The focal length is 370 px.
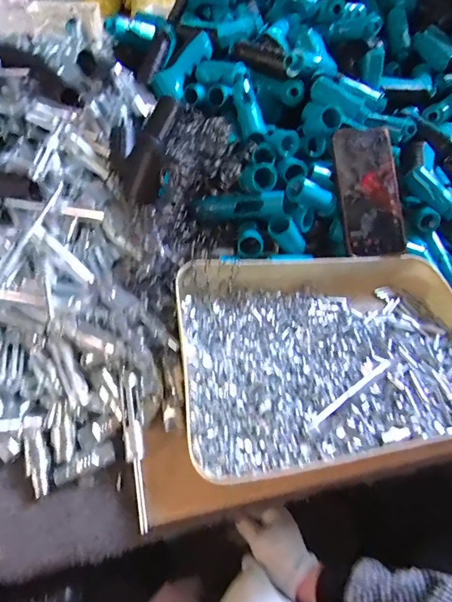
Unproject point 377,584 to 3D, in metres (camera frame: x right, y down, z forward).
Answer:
(0.158, 0.296, 0.389)

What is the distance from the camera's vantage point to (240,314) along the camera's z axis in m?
0.434

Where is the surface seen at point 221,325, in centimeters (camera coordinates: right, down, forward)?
(-0.5, 2.8, 41.9)

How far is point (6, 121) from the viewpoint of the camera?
1.703ft

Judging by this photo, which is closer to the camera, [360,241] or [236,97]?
[360,241]

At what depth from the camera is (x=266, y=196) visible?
1.463 ft

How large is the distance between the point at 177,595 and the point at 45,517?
22.4 centimetres

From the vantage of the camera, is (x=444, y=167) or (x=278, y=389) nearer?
(x=278, y=389)

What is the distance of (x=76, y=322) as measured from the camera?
0.364 meters

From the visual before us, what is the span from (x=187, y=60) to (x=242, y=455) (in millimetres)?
572

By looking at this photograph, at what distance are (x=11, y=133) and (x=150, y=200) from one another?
271mm

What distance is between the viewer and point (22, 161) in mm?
479

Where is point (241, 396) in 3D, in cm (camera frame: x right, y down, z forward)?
(1.5, 9.0, 34.9)

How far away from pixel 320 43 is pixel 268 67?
0.268ft

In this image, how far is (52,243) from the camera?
388 mm

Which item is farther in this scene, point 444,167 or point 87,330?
point 444,167

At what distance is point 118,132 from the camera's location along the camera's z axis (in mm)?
479

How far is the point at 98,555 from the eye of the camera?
0.310 m

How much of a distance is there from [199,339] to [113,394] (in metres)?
0.103

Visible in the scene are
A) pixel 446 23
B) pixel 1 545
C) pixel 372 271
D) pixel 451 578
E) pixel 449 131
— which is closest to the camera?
pixel 1 545

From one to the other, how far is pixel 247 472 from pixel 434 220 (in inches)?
15.85

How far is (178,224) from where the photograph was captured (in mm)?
427

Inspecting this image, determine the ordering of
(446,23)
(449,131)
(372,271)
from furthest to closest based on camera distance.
(446,23)
(449,131)
(372,271)
